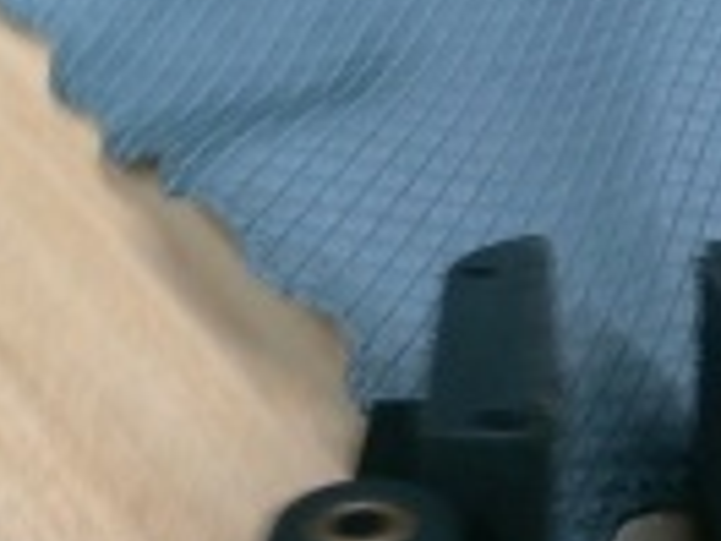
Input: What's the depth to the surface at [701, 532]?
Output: Roughly 9.6 cm.
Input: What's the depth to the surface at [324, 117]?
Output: Roughly 13.4 cm.
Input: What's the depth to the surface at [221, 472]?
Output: Roughly 11.5 cm.
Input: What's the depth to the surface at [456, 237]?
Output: Roughly 11.3 cm.
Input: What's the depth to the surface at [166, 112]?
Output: Roughly 13.6 cm.
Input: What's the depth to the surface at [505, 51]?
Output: Roughly 13.7 cm.
